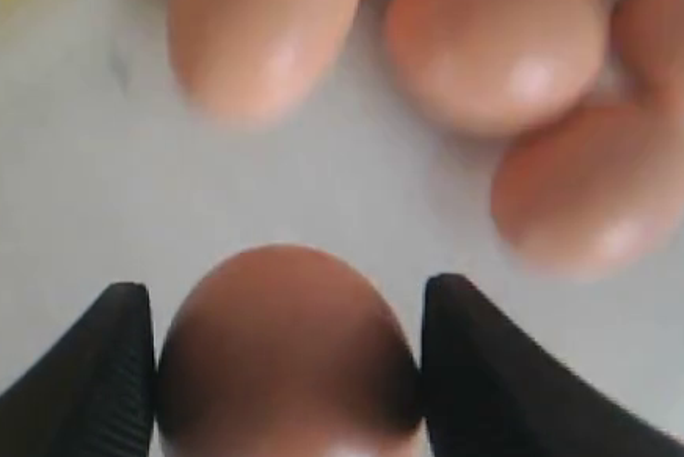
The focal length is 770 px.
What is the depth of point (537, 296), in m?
0.244
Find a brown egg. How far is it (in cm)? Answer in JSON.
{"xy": [289, 415], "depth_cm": 10.8}
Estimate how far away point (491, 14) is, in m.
0.184
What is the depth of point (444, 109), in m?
0.199
